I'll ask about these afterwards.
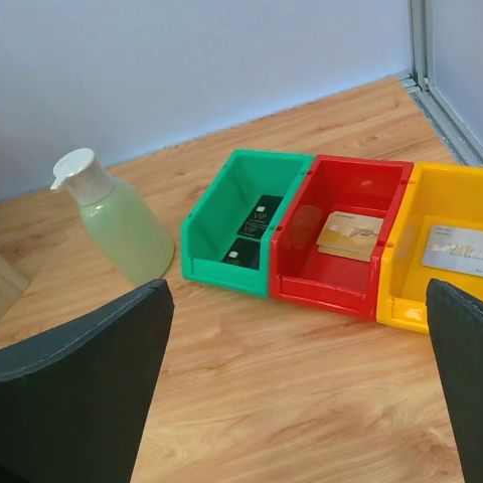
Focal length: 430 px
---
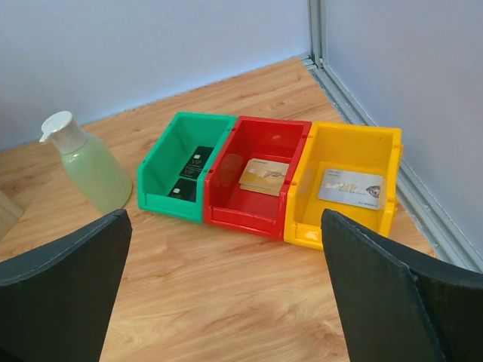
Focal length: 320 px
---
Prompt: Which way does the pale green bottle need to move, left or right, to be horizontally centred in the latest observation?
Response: right

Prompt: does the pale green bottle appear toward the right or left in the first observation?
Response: left

